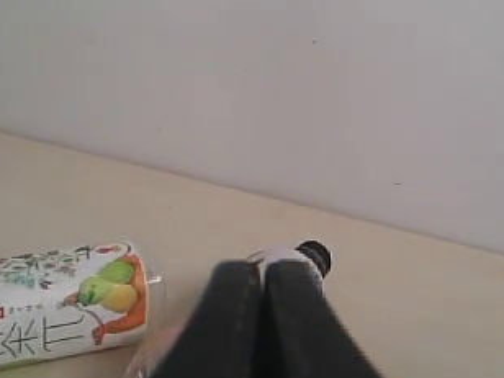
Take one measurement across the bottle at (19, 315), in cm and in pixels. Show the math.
Actual size: about 6.8 cm
Opposite edges: (8, 258), (28, 362)
Size in the image = sqrt((28 - 8)^2 + (362 - 258)^2) = 106 px
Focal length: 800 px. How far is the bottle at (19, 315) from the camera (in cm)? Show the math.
Depth = focal length * actual size / size in the image = 800 * 6.8 / 106 = 51.3 cm
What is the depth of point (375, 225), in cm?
76.1
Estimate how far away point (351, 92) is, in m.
0.73
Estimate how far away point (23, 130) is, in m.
0.88
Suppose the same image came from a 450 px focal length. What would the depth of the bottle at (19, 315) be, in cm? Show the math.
Depth = focal length * actual size / size in the image = 450 * 6.8 / 106 = 28.9 cm
